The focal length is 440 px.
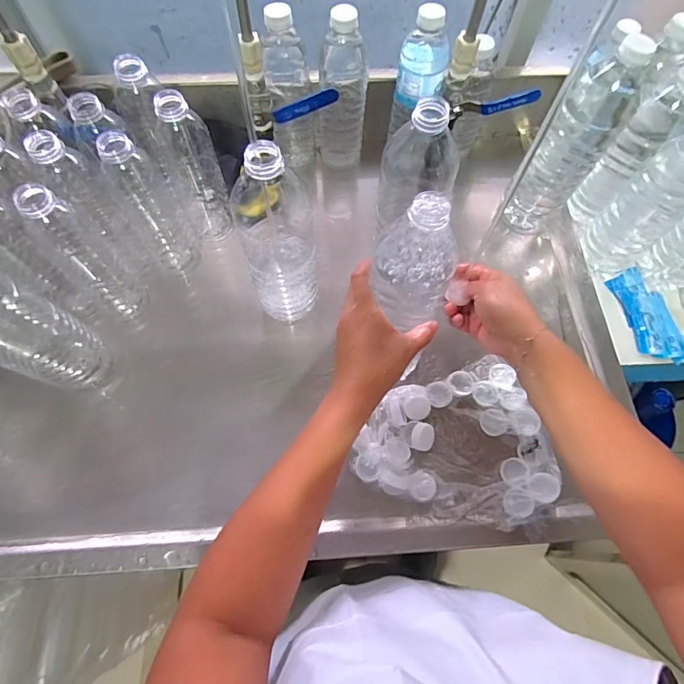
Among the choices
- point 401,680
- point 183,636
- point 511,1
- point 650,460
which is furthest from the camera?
point 511,1

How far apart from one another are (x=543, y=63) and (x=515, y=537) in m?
0.655

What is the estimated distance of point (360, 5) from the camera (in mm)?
607

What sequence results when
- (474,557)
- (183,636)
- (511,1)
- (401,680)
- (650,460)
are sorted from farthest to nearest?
(474,557)
(511,1)
(650,460)
(183,636)
(401,680)

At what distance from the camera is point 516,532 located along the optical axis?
0.478 metres

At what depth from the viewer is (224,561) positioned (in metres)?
0.335

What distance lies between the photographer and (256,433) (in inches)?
23.94

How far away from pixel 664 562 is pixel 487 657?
0.162 m

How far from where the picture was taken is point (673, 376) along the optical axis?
0.658 m

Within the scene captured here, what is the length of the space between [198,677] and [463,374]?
1.335ft

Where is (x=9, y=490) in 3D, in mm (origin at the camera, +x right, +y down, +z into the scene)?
(-396, 177, 523)

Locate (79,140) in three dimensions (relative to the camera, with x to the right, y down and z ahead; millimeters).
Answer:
(-285, -219, 476)

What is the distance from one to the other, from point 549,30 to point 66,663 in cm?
120.2

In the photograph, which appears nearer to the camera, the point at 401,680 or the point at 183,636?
the point at 401,680

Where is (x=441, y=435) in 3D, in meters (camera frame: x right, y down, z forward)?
(0.120, 0.112, 0.526)

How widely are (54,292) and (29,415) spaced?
15.6cm

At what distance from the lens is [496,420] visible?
52.0 cm

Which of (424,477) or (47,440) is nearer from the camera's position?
(424,477)

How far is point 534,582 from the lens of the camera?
124.7 cm

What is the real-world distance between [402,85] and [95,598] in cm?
95.7

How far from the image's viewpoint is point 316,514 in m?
0.370

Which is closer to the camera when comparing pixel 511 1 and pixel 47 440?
pixel 47 440

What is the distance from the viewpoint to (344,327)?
1.364 ft
